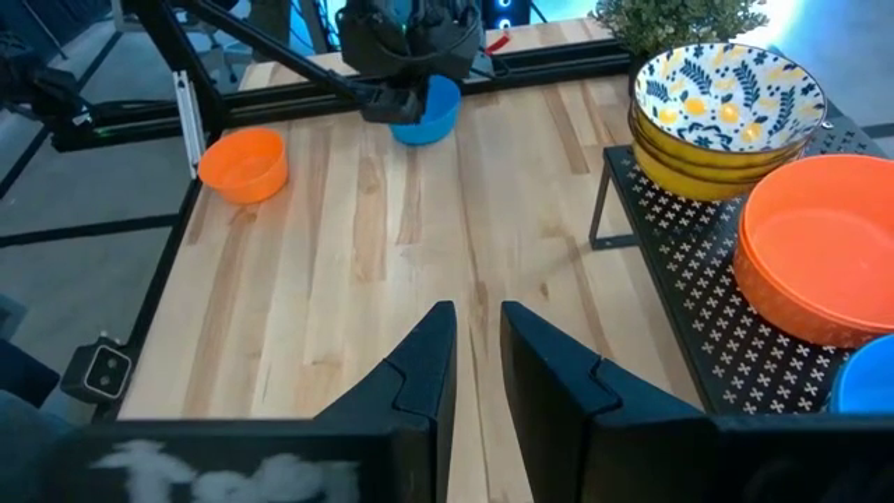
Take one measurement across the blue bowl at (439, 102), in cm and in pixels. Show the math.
Actual span ≈ 11.0 cm
Opposite edges: (406, 144), (456, 85)
Span in pixels = √((456 − 406)² + (144 − 85)²) = 77 px
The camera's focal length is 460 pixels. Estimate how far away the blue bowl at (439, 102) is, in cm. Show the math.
Distance from the camera = focal length × actual span ÷ span in pixels = 460 × 11.0 ÷ 77 = 65.7 cm
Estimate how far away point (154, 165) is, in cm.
200.9
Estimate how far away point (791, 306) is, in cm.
26.0
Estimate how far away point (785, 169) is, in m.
0.295
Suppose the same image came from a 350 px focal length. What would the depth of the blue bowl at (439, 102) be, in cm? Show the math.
Distance from the camera = focal length × actual span ÷ span in pixels = 350 × 11.0 ÷ 77 = 50.0 cm
